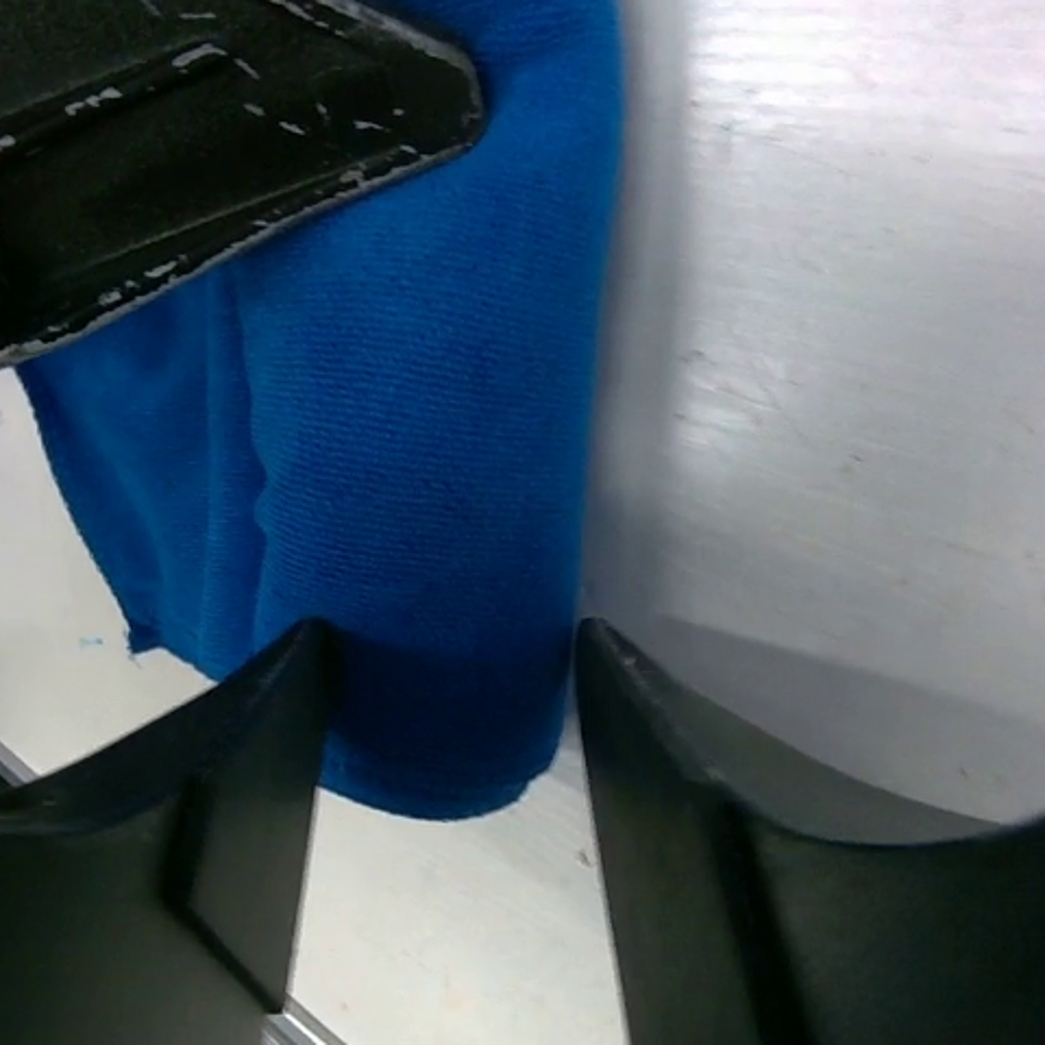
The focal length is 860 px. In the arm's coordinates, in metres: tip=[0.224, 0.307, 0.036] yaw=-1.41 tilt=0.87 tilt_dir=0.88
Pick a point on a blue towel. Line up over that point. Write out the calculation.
Blue towel: pixel (338, 429)
Going straight down, the gripper lands at: (451, 639)
Gap right in the image ≈ -0.009 m
Gap up in the image ≈ 0.037 m
Image right, in the arm's axes = (cos(yaw), sin(yaw)) = (cos(-1.41), sin(-1.41)) = (0.160, -0.987)
Image up, in the arm's axes = (-sin(yaw), cos(yaw)) = (0.987, 0.160)
Move = gap right × image right + gap up × image up = -0.009 × (0.160, -0.987) + 0.037 × (0.987, 0.160) = (0.035, 0.015) m
Target = tip + move = (0.224, 0.307) + (0.035, 0.015) = (0.259, 0.322) m
Distance to move = √(0.035² + 0.015²) = 0.038 m
Lined up before moving (within 0.02 m)? 0.038 ≥ 0.02, so no
